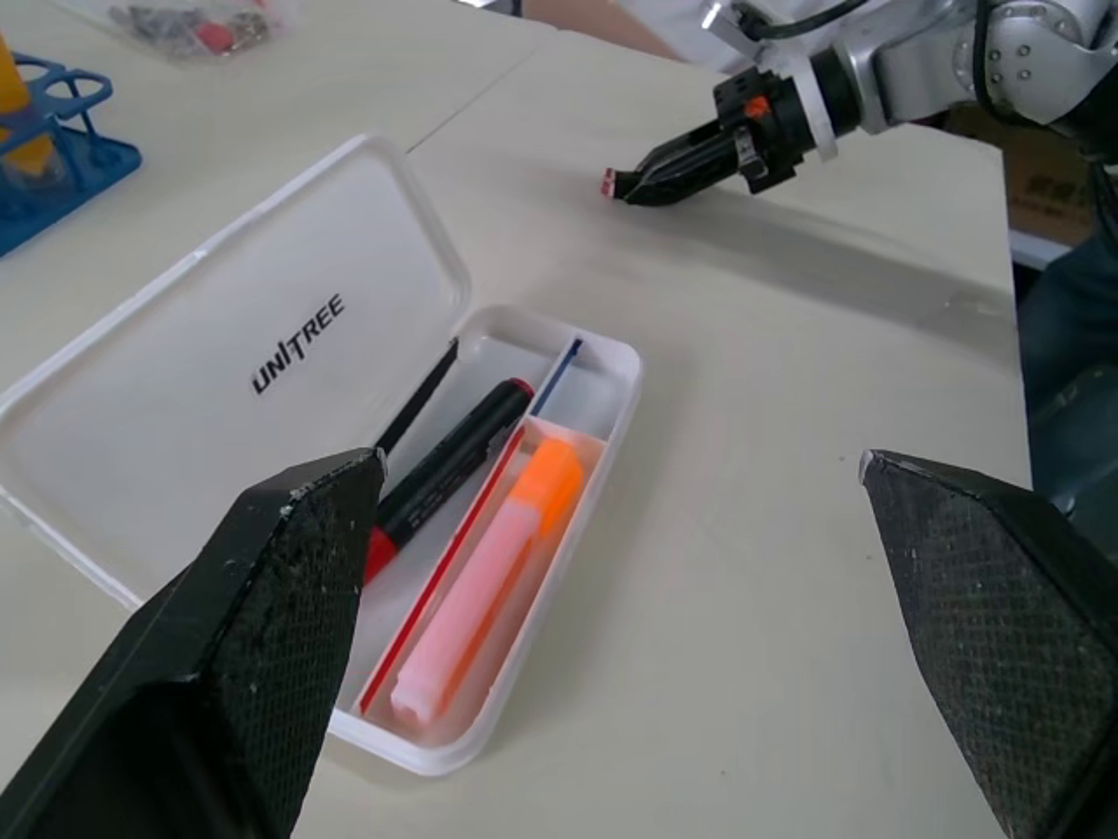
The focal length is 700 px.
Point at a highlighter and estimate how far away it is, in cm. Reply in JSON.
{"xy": [545, 490], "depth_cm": 25.5}
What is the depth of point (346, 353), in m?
0.268
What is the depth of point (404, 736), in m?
0.209
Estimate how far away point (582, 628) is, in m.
0.245
